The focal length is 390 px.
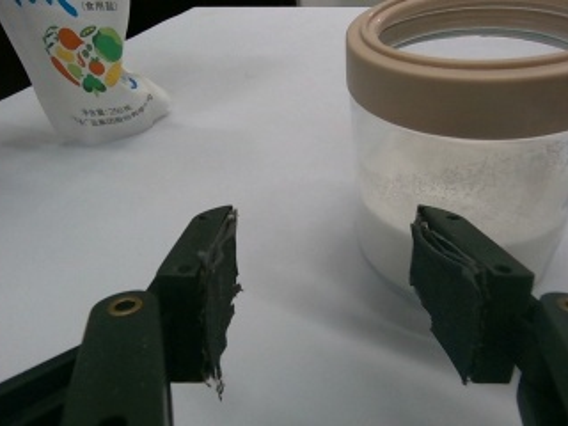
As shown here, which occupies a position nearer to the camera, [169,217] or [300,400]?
[300,400]

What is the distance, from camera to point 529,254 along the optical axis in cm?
12.8

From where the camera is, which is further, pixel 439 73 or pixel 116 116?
pixel 116 116

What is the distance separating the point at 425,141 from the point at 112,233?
0.17 metres

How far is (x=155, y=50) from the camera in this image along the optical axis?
43.4cm

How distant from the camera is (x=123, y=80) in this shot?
264 mm

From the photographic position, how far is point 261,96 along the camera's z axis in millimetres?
309

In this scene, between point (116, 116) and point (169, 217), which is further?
point (116, 116)

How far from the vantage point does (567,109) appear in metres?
0.09

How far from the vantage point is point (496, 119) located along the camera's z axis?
0.09 metres

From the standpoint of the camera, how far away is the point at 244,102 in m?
0.31

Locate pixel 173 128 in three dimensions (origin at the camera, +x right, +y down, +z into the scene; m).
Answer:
(-0.084, -0.064, 0.293)

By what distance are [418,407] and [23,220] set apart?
237mm

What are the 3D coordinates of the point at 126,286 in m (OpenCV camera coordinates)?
(-0.074, 0.035, 0.183)

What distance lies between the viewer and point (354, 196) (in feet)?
0.67

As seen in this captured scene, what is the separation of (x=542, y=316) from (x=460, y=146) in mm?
49

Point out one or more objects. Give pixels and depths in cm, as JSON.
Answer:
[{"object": "jar", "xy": [485, 134], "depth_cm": 9.2}]

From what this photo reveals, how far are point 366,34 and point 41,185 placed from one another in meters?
0.24
